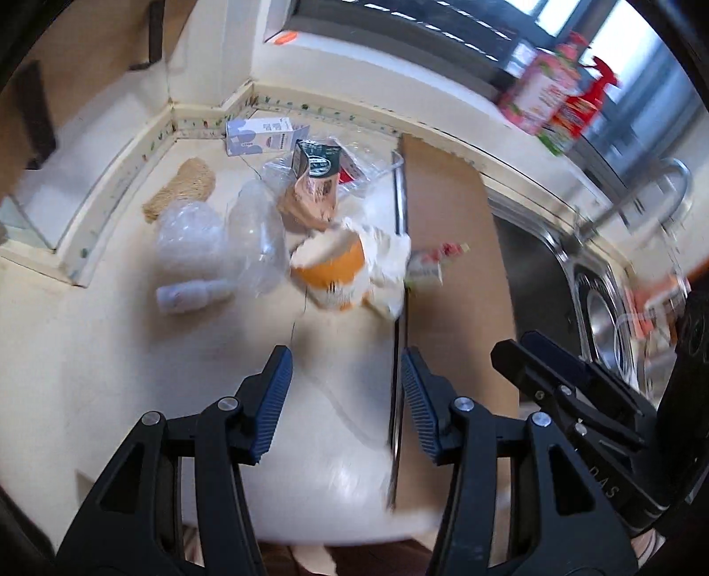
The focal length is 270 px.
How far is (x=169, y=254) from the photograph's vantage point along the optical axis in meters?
0.182

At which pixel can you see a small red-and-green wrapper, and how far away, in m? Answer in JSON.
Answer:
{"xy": [437, 262], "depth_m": 0.242}

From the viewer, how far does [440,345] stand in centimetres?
25.0

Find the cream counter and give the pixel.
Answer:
[111,363]

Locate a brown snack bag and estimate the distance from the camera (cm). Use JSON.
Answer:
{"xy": [313, 186], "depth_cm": 23.0}

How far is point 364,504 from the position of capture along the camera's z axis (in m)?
0.171

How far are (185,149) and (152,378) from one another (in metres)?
0.274

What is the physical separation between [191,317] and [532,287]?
0.620 m

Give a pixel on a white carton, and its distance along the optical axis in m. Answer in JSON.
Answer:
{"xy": [262, 135], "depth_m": 0.280}

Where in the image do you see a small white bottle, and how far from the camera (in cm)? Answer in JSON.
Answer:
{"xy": [191, 295], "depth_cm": 18.8}

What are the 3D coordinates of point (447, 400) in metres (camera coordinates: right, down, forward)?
(0.032, 0.039, 0.079)

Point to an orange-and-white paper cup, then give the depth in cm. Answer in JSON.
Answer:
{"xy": [330, 266], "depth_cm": 19.2}

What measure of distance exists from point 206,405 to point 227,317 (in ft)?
0.250

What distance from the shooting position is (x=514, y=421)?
0.068 meters

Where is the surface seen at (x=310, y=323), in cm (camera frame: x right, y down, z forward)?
(-3.2, 3.8, 23.2)

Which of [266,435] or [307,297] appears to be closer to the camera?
[266,435]

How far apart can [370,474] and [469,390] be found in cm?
12.6

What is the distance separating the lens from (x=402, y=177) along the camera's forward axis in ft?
1.135

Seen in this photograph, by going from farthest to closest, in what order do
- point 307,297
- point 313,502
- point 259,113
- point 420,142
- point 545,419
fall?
point 420,142 > point 259,113 > point 307,297 > point 313,502 > point 545,419

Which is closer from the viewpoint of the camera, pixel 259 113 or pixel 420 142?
pixel 259 113

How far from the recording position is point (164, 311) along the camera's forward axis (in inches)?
7.08

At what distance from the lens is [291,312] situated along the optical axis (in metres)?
0.231

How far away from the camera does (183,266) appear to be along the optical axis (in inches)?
7.66
